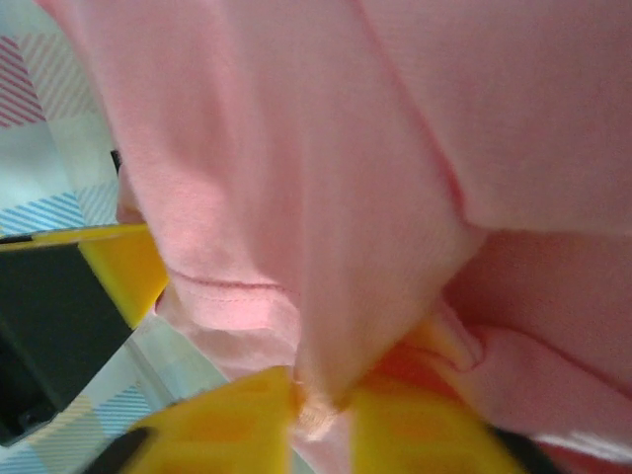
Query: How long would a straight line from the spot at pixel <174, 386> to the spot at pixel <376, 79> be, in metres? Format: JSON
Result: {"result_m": 0.412}
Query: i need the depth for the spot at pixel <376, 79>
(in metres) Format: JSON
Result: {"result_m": 0.063}
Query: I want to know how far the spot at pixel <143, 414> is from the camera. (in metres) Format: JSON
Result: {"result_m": 0.670}
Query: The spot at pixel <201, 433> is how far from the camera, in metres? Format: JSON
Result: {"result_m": 0.066}
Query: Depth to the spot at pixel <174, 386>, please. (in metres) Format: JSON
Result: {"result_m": 0.401}
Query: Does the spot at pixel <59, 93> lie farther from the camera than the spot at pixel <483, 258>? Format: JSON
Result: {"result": true}
